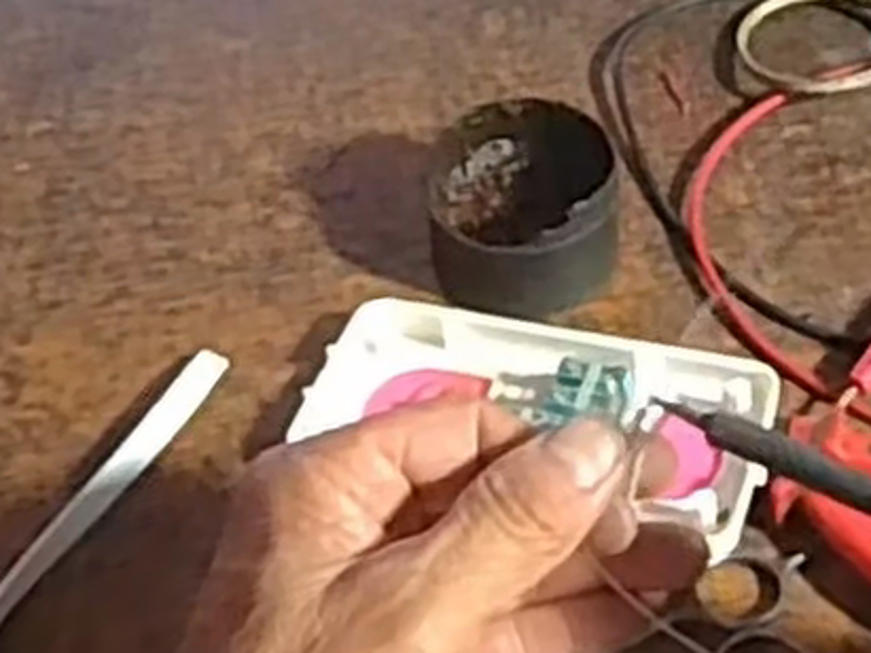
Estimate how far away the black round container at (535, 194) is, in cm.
45.9
